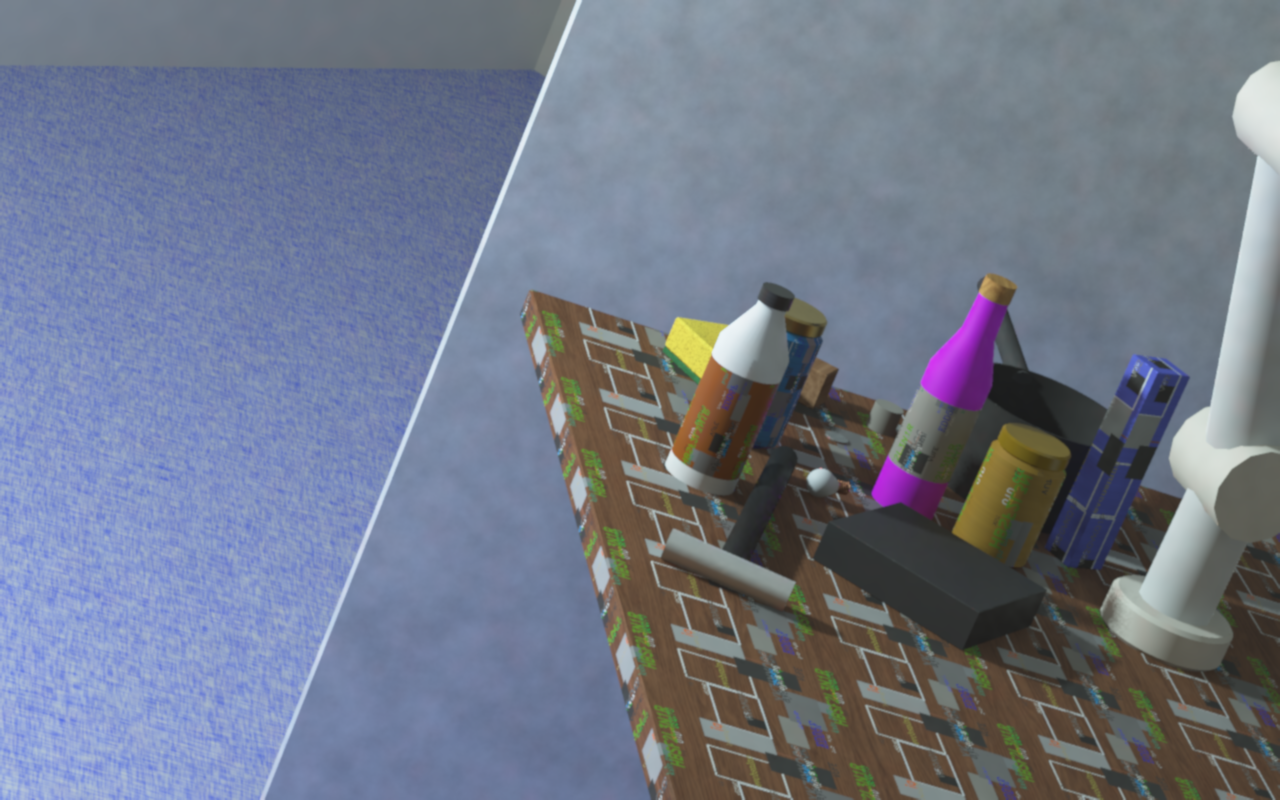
In this image, the depth of the hammer at (742,540) is roughly 11.2 feet.
The surface at (1215,642) lies at roughly 11.9 feet from the camera.
The camera is separated from the box at (929,575) by 11.4 feet.
Seen from the camera, the bottle at (733,396) lies at a depth of 11.6 feet.
The surface at (996,623) has a depth from the camera of 11.4 feet.
The surface at (697,435) appears at a camera distance of 11.7 feet.
